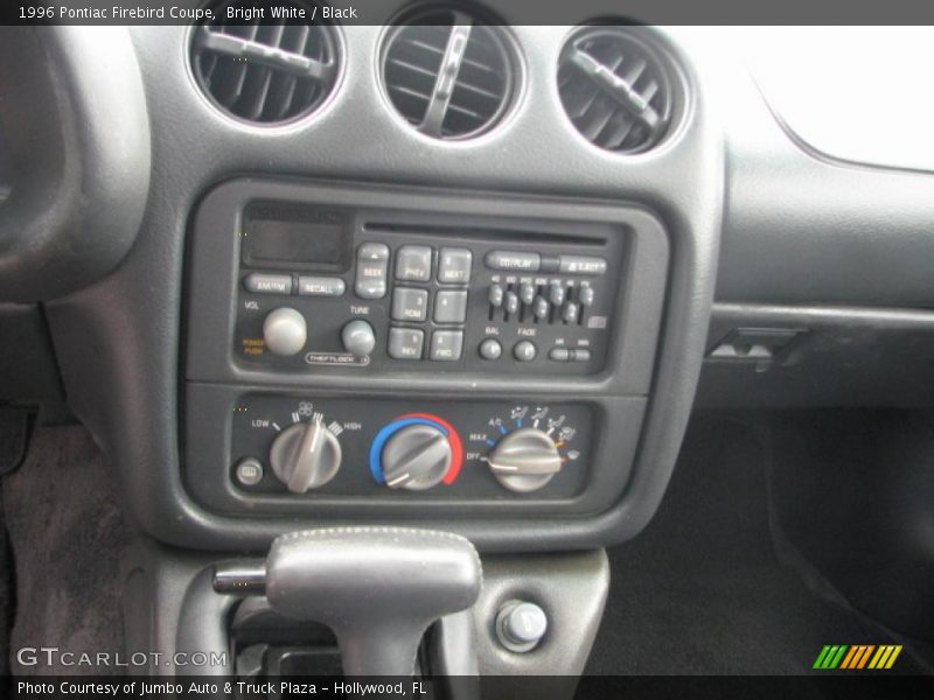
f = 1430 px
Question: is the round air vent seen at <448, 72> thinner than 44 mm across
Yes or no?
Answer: no

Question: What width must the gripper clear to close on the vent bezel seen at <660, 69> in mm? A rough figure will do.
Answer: 68

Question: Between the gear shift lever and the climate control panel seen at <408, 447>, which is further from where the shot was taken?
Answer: climate control panel

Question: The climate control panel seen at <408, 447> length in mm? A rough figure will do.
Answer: 177

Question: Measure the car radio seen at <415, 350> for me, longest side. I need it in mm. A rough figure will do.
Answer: 226

